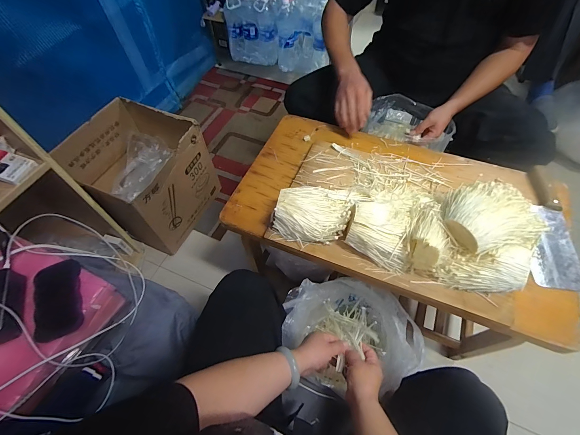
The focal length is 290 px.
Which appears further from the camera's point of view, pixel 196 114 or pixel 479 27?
pixel 196 114

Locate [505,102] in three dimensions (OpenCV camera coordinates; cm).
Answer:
(62.6, -33.5, 83.9)

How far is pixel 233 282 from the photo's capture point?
53.6cm

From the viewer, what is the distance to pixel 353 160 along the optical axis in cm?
72.8

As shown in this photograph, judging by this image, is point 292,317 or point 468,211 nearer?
point 468,211

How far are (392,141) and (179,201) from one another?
771 mm

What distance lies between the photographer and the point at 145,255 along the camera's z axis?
1181 millimetres

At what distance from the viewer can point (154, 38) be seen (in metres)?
1.366

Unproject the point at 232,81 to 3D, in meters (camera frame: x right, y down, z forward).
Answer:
(-0.352, -0.838, 1.775)

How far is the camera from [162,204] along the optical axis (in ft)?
3.293

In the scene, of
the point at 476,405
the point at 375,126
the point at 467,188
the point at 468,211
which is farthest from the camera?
the point at 375,126

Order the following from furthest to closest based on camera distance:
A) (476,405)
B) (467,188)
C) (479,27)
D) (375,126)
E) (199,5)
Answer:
(199,5)
(375,126)
(479,27)
(467,188)
(476,405)

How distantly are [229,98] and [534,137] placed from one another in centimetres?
148.9

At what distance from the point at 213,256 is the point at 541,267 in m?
1.032

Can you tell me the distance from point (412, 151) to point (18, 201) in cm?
104.0

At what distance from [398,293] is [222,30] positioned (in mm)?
1742

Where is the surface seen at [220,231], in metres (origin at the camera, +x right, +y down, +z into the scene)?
(-0.294, 0.061, 1.227)

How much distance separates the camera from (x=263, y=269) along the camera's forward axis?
1.071 m

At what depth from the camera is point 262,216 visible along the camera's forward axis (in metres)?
0.686

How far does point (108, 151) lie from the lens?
118.9cm

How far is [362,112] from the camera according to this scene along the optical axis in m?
0.740

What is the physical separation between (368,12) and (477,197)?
80.59 inches
